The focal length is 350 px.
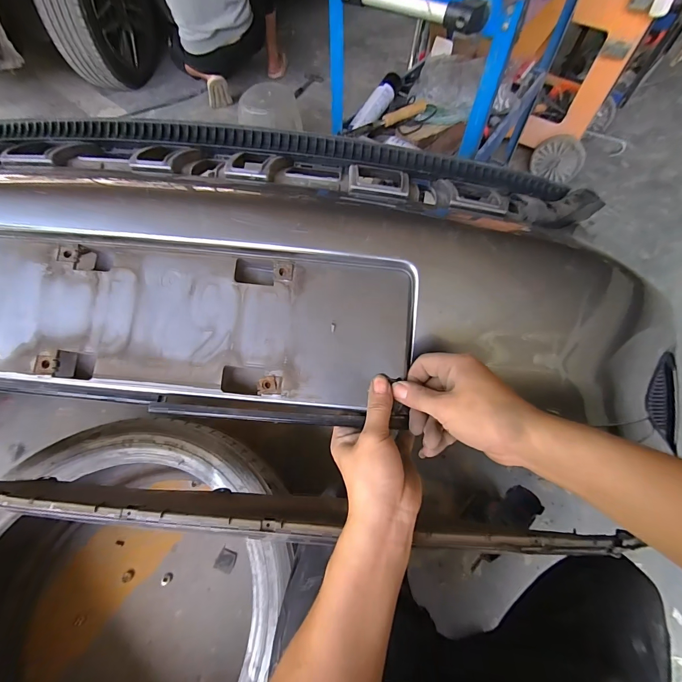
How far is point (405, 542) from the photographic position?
29.1 cm

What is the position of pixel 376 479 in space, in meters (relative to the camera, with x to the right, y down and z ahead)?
(0.029, 0.114, 0.290)

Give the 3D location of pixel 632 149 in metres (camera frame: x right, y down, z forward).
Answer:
(1.474, -0.969, 1.781)

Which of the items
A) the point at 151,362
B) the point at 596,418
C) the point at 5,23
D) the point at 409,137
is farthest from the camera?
the point at 5,23

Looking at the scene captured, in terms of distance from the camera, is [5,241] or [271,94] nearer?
[5,241]

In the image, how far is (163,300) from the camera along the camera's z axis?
358 millimetres

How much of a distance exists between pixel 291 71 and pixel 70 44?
1.032 m

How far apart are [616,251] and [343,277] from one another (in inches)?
63.09

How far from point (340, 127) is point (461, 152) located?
305 mm

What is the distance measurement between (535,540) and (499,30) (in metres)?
0.734

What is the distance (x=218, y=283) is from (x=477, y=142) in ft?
2.085

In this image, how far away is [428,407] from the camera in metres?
0.313

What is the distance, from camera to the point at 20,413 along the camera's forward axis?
95.1 centimetres

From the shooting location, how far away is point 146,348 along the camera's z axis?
353mm

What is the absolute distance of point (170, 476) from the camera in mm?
887

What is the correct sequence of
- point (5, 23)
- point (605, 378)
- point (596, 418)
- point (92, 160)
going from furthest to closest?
point (5, 23) > point (605, 378) > point (596, 418) > point (92, 160)

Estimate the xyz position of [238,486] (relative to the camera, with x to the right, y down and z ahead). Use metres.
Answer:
(-0.184, 0.261, 0.633)

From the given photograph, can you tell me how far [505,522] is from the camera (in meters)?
0.626

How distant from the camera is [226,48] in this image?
61.08 inches

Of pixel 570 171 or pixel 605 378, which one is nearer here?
pixel 605 378

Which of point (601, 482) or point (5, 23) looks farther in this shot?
point (5, 23)

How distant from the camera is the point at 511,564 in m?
0.771

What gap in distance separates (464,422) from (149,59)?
2.465 meters
